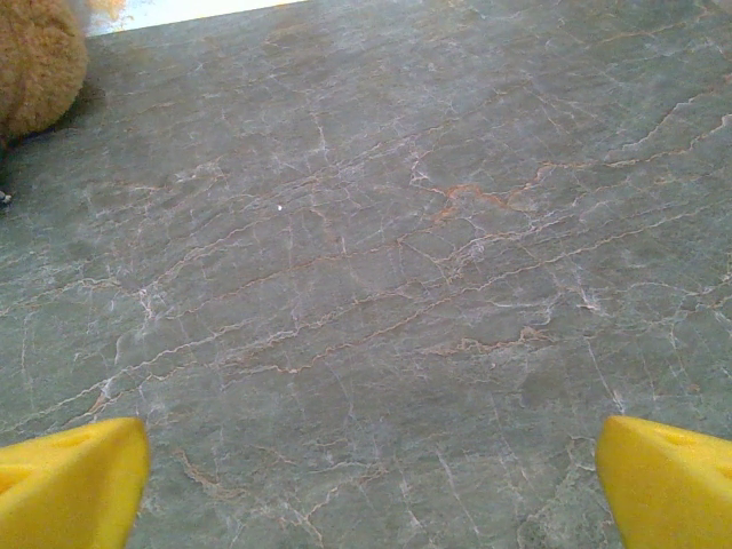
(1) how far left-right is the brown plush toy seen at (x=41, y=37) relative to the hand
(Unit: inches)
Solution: Left: 7.6 in
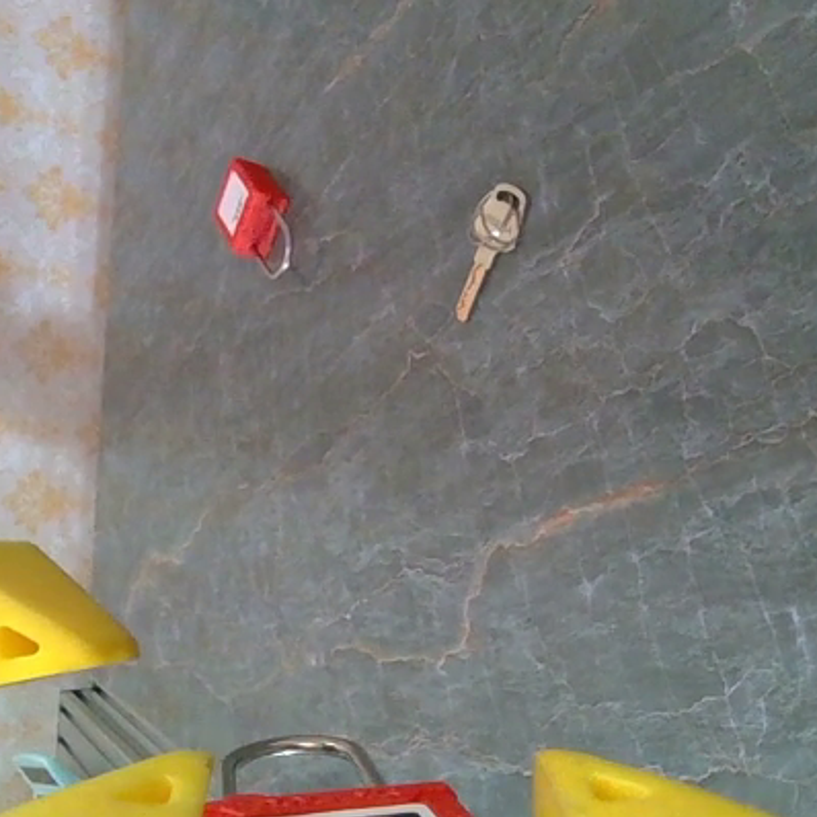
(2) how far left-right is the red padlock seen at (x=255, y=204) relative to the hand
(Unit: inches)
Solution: Left: 2.7 in
